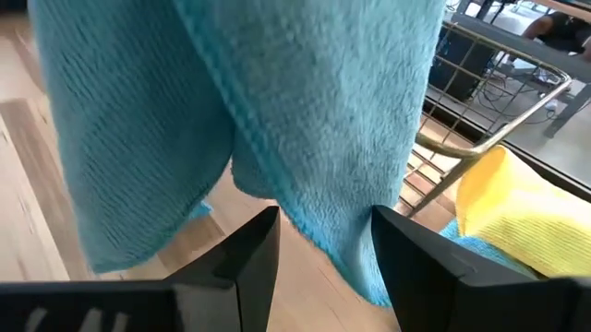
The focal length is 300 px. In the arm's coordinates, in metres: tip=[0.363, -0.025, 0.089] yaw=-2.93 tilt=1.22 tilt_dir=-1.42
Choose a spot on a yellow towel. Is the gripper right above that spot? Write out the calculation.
Yellow towel: pixel (518, 212)
Spot straight below the gripper: (328, 217)
Error right in the image: about 0.152 m
Error up in the image: about 0.066 m
Image right, in the arm's axes = (cos(yaw), sin(yaw)) = (cos(-2.93), sin(-2.93)) = (-0.978, -0.210)
Image up, in the arm's axes = (-sin(yaw), cos(yaw)) = (0.210, -0.978)
Move = error right * image right + error up * image up = 0.152 * (-0.978, -0.210) + 0.066 * (0.210, -0.978) = (-0.135, -0.096) m
Target = tip + move = (0.363, -0.025) + (-0.135, -0.096) = (0.228, -0.121) m
Length of the move = sqrt((-0.135)^2 + (-0.096)^2) = 0.166 m
Lined up (within 0.02 m)? 0.166 >= 0.02, so no
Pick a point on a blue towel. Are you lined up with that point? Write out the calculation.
Blue towel: pixel (273, 83)
Spot straight below the gripper: (328, 217)
Error right in the image: about -0.025 m
Error up in the image: about -0.006 m (as if seen from straight overhead; perspective puts the point's pixel above the landing spot)
Image right, in the arm's axes = (cos(yaw), sin(yaw)) = (cos(-2.93), sin(-2.93)) = (-0.978, -0.210)
Image up, in the arm's axes = (-sin(yaw), cos(yaw)) = (0.210, -0.978)
Move = error right * image right + error up * image up = -0.025 * (-0.978, -0.210) + (-0.006) * (0.210, -0.978) = (0.023, 0.011) m
Target = tip + move = (0.363, -0.025) + (0.023, 0.011) = (0.386, -0.014) m
Length of the move = sqrt(0.023^2 + 0.011^2) = 0.025 m
Lined up (within 0.02 m)? 0.025 >= 0.02, so no
